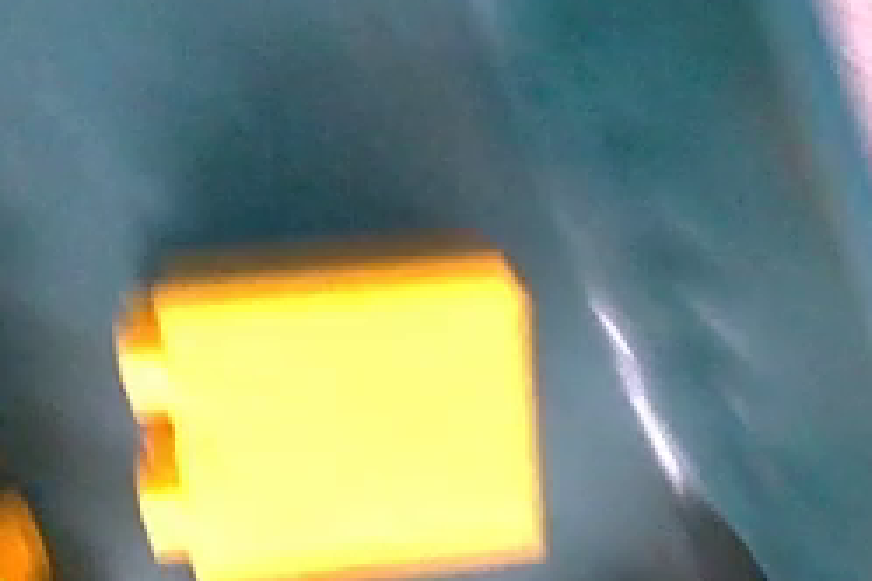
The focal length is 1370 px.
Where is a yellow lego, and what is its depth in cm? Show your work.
Pixel: (337, 418)
Opposite edges: (145, 445), (536, 405)
Size in the image = sqrt((536 - 145)^2 + (445 - 405)^2) = 393 px
Real size: about 4.4 cm
Depth = focal length * real size / size in the image = 1370 * 4.4 / 393 = 15.3 cm
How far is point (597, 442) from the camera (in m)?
0.191
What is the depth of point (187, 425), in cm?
14.4
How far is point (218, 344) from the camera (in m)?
0.143
